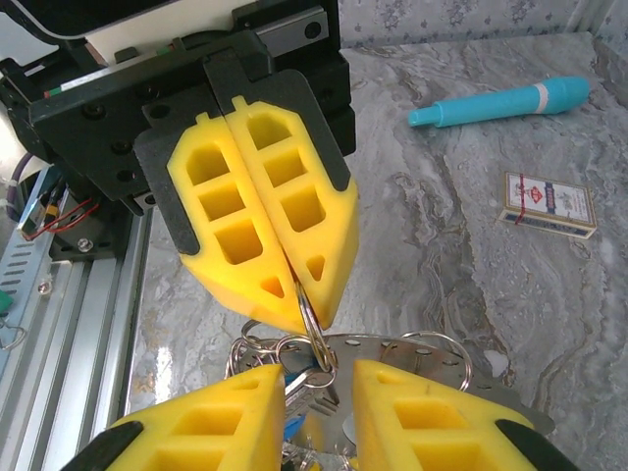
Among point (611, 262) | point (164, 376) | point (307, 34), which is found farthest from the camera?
point (611, 262)

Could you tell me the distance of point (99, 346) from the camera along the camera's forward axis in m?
0.316

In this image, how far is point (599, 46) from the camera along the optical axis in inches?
24.78

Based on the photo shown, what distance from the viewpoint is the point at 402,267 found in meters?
0.363

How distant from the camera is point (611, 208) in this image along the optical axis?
1.341 ft

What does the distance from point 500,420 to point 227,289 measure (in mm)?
66

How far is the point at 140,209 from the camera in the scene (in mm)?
156

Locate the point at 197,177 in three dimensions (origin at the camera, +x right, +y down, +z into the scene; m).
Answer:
(-0.033, -0.017, 0.109)

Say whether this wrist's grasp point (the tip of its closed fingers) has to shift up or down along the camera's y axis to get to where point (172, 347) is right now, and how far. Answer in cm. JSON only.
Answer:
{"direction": "down", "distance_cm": 5.7}

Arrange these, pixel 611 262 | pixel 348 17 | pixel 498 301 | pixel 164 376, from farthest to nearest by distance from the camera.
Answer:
pixel 348 17, pixel 611 262, pixel 498 301, pixel 164 376

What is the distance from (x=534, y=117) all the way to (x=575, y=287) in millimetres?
266

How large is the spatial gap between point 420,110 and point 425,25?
0.926 feet

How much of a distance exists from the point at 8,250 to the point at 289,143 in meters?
0.399

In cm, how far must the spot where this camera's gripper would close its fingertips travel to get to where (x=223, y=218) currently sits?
4.8

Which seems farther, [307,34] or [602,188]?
[602,188]

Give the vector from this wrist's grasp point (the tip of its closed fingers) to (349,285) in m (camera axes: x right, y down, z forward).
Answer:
(0.030, 0.009, 0.257)

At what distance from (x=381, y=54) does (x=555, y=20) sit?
1.156 ft

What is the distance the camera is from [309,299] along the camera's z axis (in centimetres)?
9.8

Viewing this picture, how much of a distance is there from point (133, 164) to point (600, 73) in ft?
2.308

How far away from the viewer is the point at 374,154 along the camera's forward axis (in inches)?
18.14

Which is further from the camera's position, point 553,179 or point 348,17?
point 348,17

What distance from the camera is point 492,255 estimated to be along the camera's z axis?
0.371 metres

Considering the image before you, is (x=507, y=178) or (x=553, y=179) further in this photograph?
(x=553, y=179)

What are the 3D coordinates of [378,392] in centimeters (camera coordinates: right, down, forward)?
(1.2, 3.0, 7.3)

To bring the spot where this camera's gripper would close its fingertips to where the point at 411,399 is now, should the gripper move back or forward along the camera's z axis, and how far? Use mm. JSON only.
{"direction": "back", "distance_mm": 22}

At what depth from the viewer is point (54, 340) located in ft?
1.043

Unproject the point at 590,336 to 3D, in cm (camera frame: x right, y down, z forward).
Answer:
(23.2, 8.5, 32.0)
